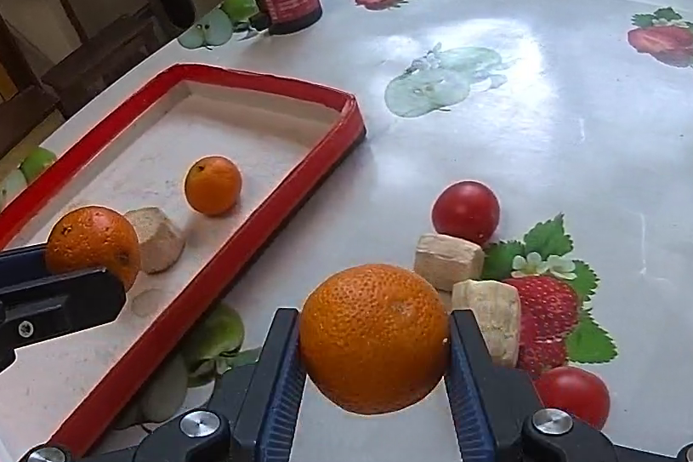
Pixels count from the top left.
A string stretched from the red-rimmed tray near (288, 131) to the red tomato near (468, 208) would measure 16.1 cm.
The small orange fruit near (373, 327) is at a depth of 10.7 cm.
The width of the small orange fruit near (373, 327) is 3.2 cm.
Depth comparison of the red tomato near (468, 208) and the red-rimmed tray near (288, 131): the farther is the red-rimmed tray.
